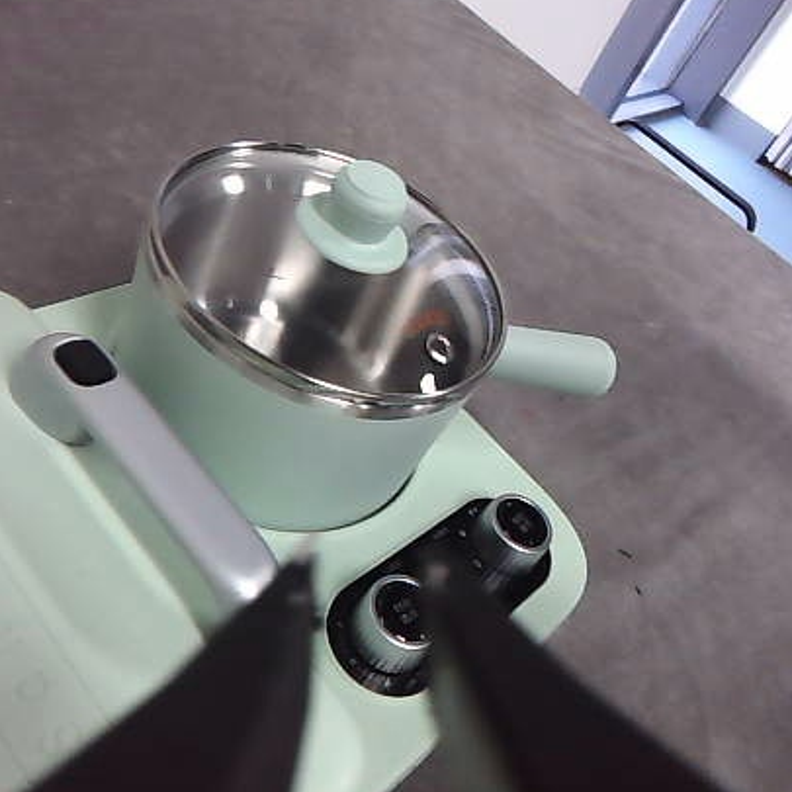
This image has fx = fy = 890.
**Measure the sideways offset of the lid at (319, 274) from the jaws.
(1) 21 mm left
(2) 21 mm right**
(1)

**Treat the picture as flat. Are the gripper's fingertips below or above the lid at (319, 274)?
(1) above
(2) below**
(2)

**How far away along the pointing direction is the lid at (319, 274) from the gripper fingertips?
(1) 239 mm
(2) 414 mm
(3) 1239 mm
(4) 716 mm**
(1)

